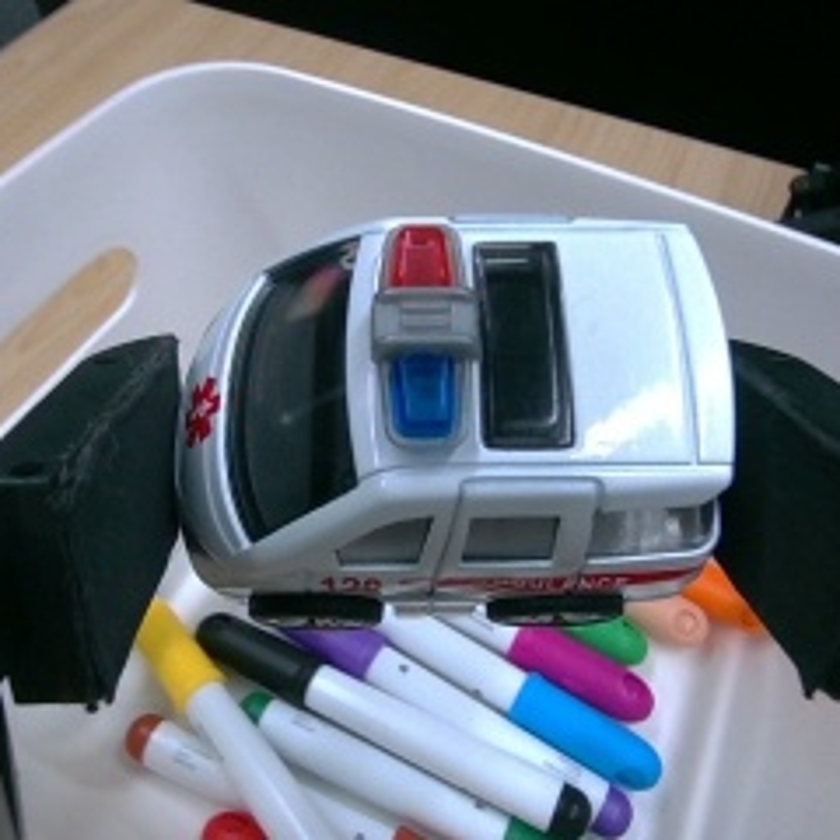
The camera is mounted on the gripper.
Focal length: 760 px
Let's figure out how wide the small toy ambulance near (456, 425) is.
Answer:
6.7 cm.
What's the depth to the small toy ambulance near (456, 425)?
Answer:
8.2 cm.
